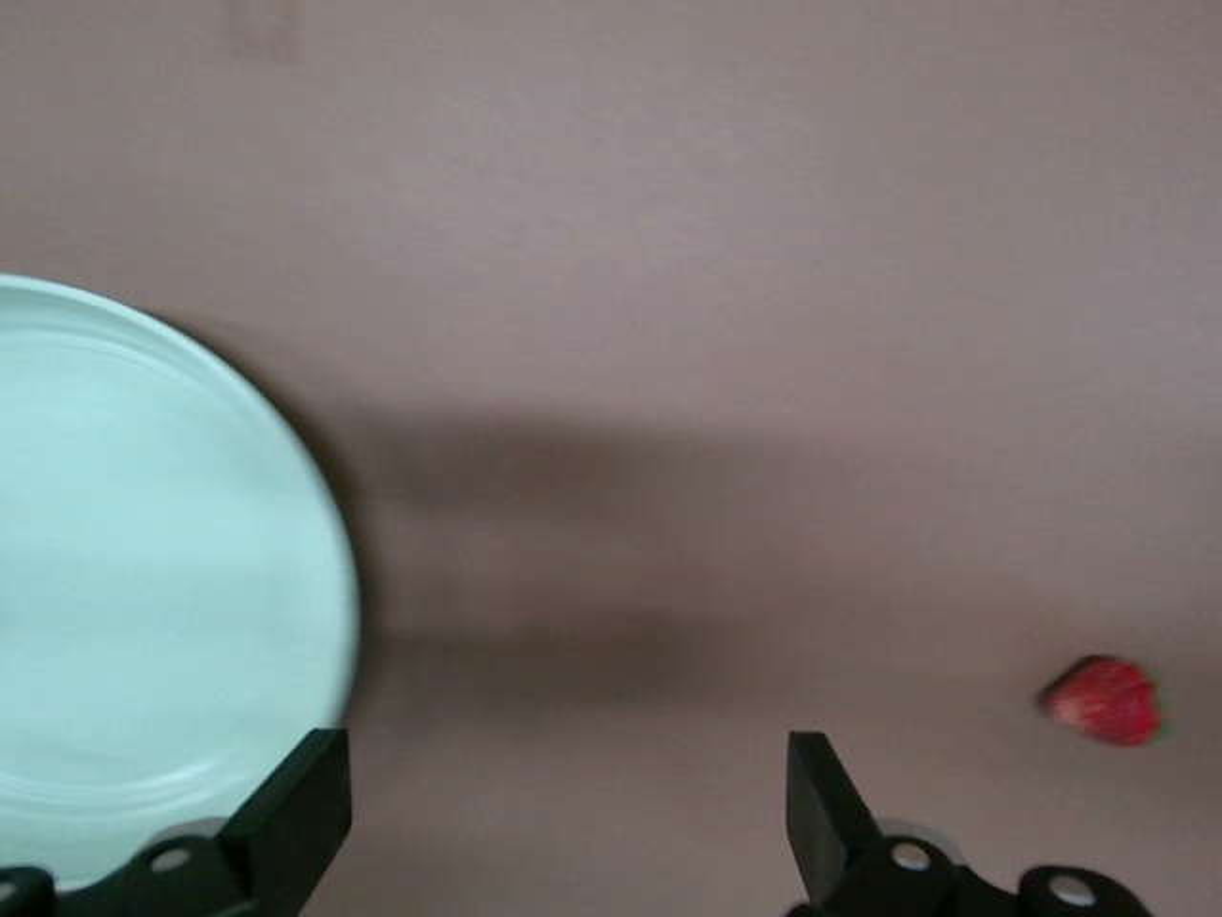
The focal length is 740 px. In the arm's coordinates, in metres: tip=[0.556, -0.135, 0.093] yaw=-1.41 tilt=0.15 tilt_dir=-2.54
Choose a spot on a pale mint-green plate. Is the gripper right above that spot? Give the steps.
Pale mint-green plate: at (180, 581)
Where the gripper would land: (569, 580)
Error right in the picture ≈ -0.132 m
Error up in the picture ≈ 0.007 m
Picture right, in the arm's axes = (cos(yaw), sin(yaw)) = (cos(-1.41), sin(-1.41)) = (0.160, -0.987)
Picture up, in the arm's axes = (-sin(yaw), cos(yaw)) = (0.987, 0.160)
Move = error right · picture right + error up · picture up = -0.132 · (0.160, -0.987) + 0.007 · (0.987, 0.160) = (-0.014, 0.131) m
New position = tip + move = (0.556, -0.135) + (-0.014, 0.131) = (0.542, -0.004) m
Distance to move = √((-0.014)² + 0.131²) = 0.132 m
Lined up (within 0.02 m)? 0.132 ≥ 0.02, so no
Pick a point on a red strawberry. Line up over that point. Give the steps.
Red strawberry: at (1104, 696)
Where the gripper would land: (569, 580)
Error right in the picture ≈ 0.196 m
Error up in the picture ≈ -0.049 m
Picture right, in the arm's axes = (cos(yaw), sin(yaw)) = (cos(-1.41), sin(-1.41)) = (0.160, -0.987)
Picture up, in the arm's axes = (-sin(yaw), cos(yaw)) = (0.987, 0.160)
Move = error right · picture right + error up · picture up = 0.196 · (0.160, -0.987) + (-0.049) · (0.987, 0.160) = (-0.017, -0.201) m
New position = tip + move = (0.556, -0.135) + (-0.017, -0.201) = (0.539, -0.336) m
Distance to move = √((-0.017)² + (-0.201)²) = 0.202 m
Lined up before moving (within 0.02 m)? 0.202 ≥ 0.02, so no
